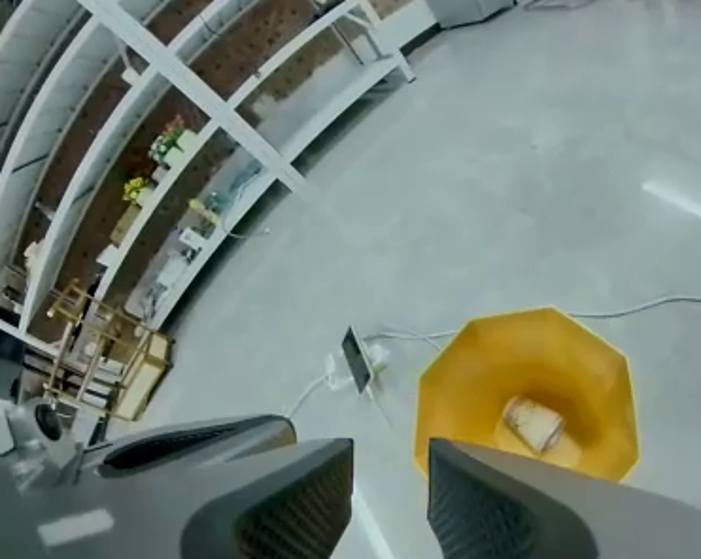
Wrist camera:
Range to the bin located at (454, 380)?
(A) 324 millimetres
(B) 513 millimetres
A
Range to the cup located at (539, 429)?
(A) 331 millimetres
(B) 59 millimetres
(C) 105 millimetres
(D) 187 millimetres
A
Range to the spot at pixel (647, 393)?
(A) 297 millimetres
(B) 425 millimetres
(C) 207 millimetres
A
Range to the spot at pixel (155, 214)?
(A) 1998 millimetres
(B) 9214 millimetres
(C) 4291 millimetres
A
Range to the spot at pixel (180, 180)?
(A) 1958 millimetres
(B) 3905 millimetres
A
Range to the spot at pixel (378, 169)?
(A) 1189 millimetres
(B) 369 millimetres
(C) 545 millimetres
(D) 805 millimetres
A
